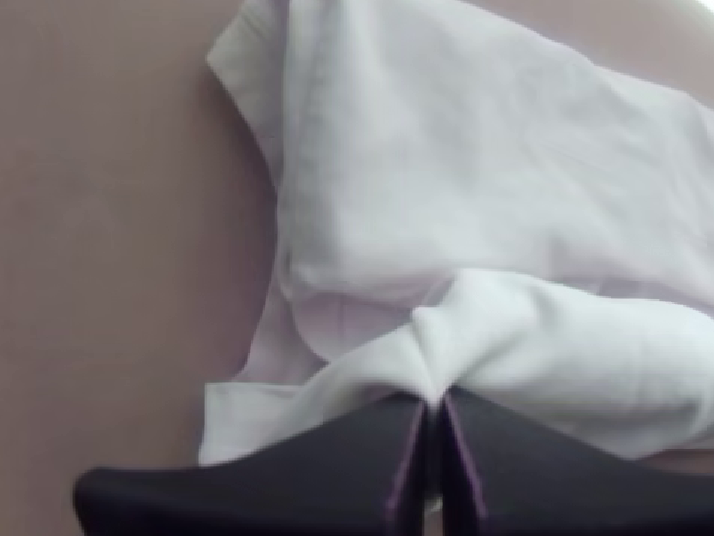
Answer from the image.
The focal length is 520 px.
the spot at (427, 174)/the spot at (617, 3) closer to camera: spot at (427, 174)
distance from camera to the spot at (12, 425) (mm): 185
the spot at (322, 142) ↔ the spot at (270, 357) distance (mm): 96
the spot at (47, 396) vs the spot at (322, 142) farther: spot at (47, 396)
